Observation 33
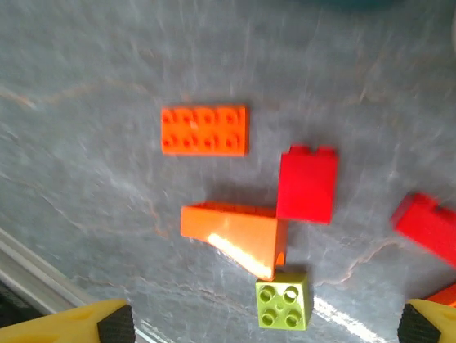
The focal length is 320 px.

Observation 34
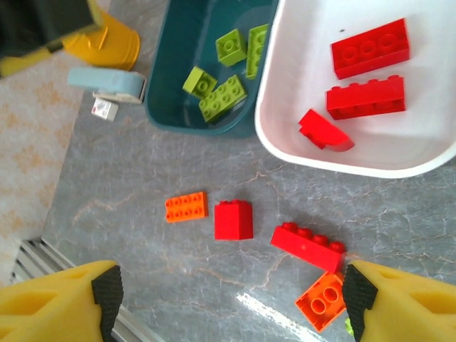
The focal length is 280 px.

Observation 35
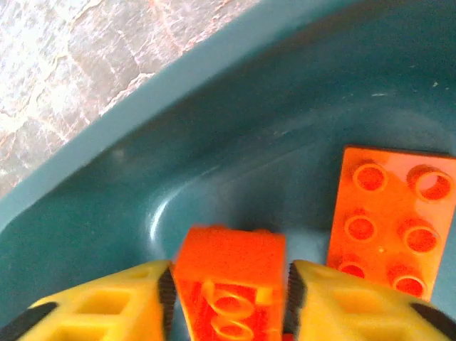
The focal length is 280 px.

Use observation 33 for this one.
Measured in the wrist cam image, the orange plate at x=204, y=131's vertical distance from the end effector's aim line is 1.5 cm up.
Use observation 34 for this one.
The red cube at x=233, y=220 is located 20.3 cm from the end effector's fingertips.
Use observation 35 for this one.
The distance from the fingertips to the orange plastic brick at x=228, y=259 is 1.0 cm.
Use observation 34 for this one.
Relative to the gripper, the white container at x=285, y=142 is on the right.
